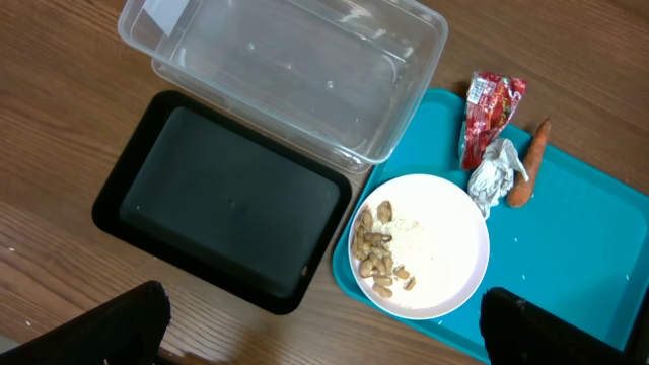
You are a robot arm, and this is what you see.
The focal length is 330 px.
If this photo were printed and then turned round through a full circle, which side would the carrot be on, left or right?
right

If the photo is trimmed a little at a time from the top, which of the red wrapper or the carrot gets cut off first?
the red wrapper

